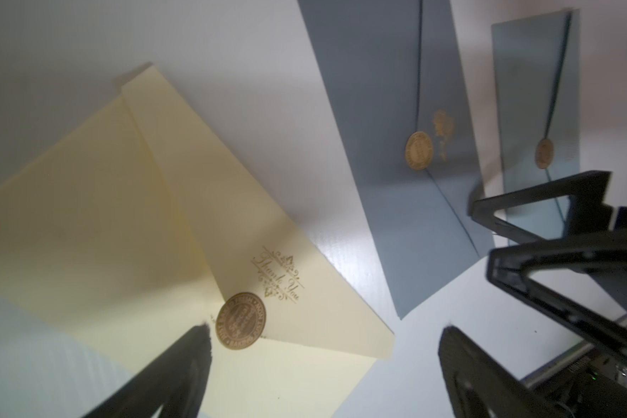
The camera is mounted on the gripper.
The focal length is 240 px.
Turn the photo upside down with a half-turn. Is the blue-grey envelope at pixel (384, 38) then to the right or left of the cream envelope at pixel (138, 208)? Answer: left
Suppose the cream envelope at pixel (138, 208) was accidentally set down in the blue-grey envelope at pixel (384, 38)'s spot. To return it, should it go right or left in this view? Answer: left
